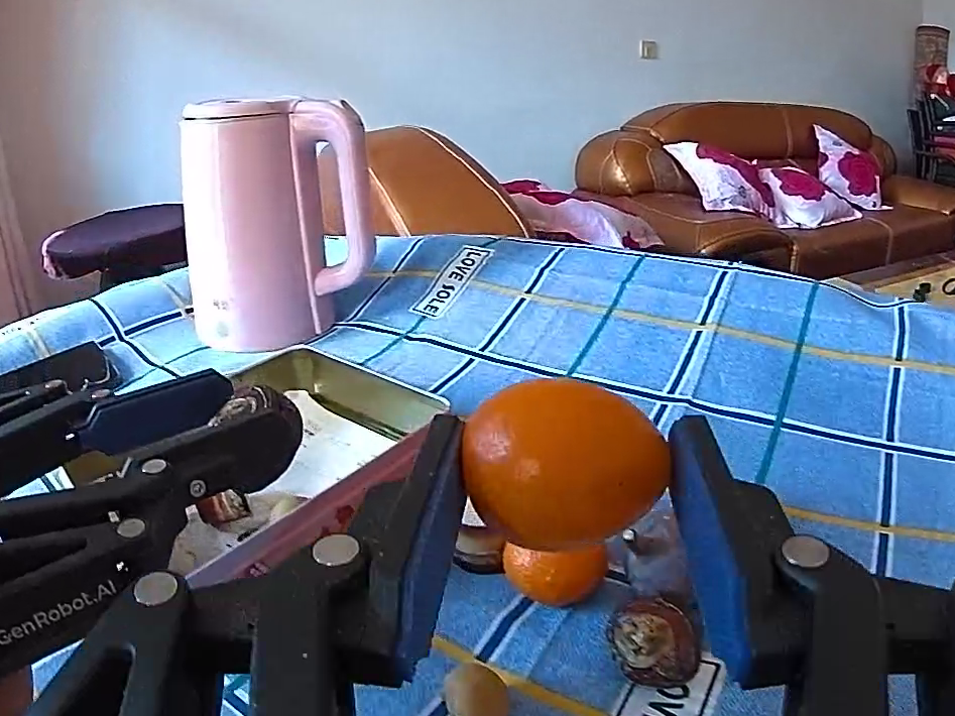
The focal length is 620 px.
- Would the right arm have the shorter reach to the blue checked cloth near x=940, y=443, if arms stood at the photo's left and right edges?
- Yes
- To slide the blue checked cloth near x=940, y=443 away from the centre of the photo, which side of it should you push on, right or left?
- Left
